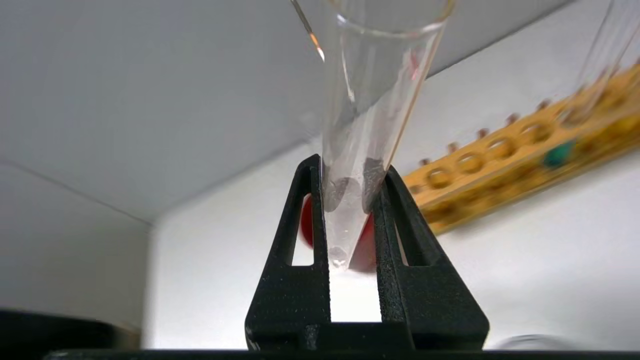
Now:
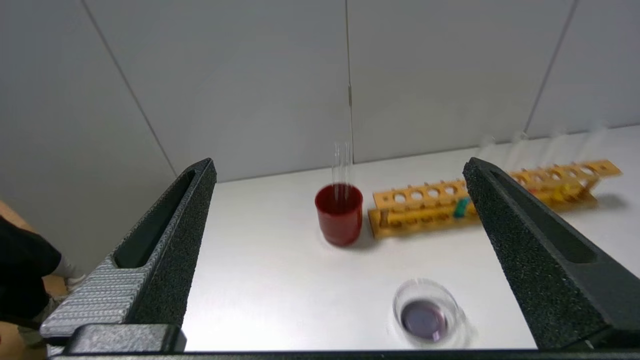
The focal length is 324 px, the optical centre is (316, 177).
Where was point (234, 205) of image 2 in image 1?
[210, 232]
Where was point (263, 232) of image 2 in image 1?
[253, 269]
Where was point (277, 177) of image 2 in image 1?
[254, 172]
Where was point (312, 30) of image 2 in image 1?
out of view
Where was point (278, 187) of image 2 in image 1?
[259, 187]
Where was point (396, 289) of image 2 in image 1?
hidden
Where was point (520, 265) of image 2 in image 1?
on the gripper
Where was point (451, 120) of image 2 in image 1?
out of view
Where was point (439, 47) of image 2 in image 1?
out of view
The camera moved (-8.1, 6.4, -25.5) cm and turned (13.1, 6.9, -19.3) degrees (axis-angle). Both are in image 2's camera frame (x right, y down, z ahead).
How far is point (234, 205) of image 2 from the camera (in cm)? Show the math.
Match in image 1: (210, 232)
Lens distortion: small
With the camera's turn undone = (210, 232) rotated by (-13.1, -6.9, 19.3) degrees = (131, 266)
Shift in x = 131 − 234 = -103 px
Pixels from centre = 131 − 316 = -185 px
Depth = (focal length × move right − pixels from centre × move ahead) ÷ shift = (324 × (-8.1) − (-185) × (-25.5)) ÷ (-103) = (-2624.4 − 4717.5) ÷ (-103) = -7341.9 ÷ (-103) = 71.3 cm
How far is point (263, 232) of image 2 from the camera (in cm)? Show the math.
Match in image 1: (253, 269)
Lens distortion: small
With the camera's turn undone = (253, 269) rotated by (-13.1, -6.9, 19.3) degrees = (160, 322)
Shift in x = 160 − 263 = -103 px
Pixels from centre = 160 − 316 = -156 px
Depth = (focal length × move right − pixels from centre × move ahead) ÷ shift = (324 × (-8.1) − (-156) × (-25.5)) ÷ (-103) = (-2624.4 − 3978) ÷ (-103) = -6602.4 ÷ (-103) = 64.1 cm
